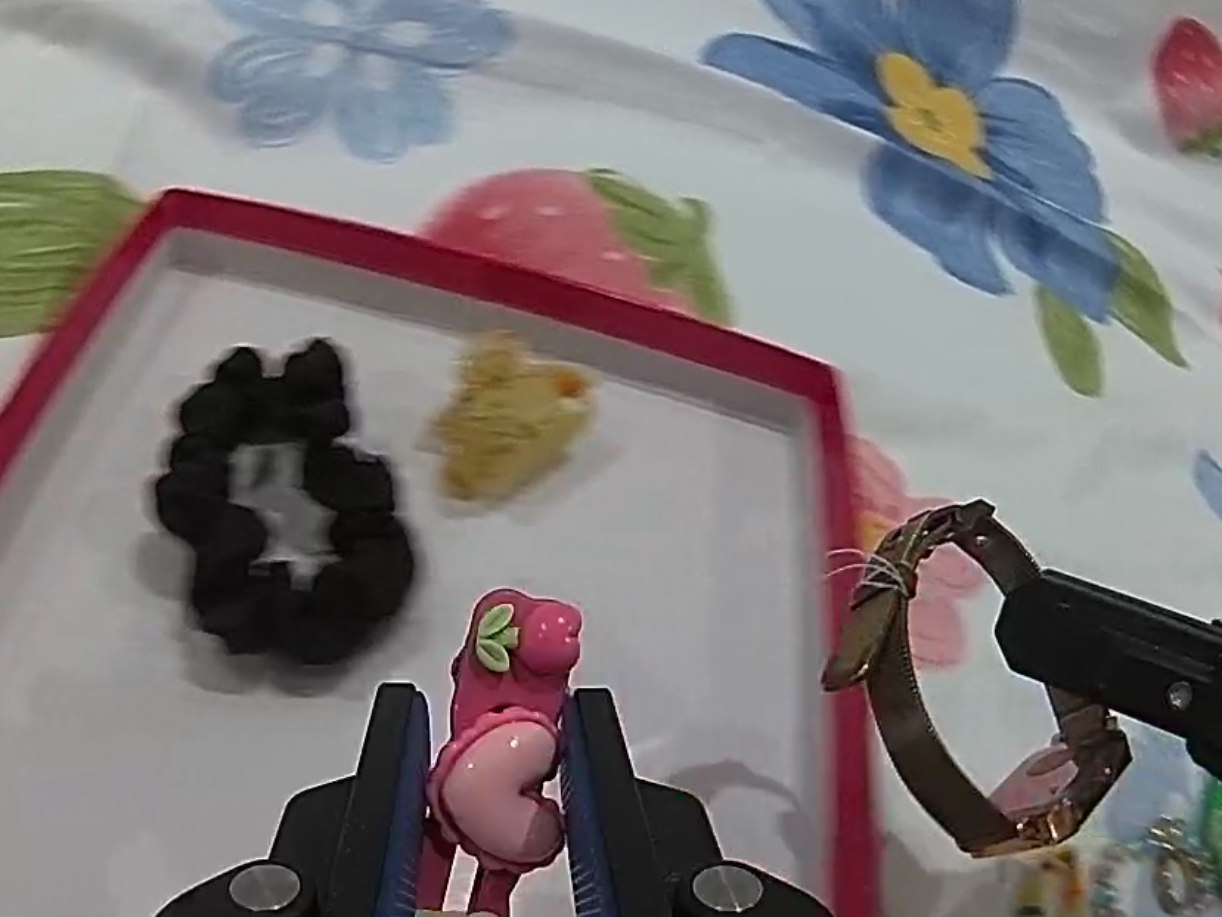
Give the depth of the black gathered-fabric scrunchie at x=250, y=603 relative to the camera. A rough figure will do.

About 19 cm

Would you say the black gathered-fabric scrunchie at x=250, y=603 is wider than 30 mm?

Yep

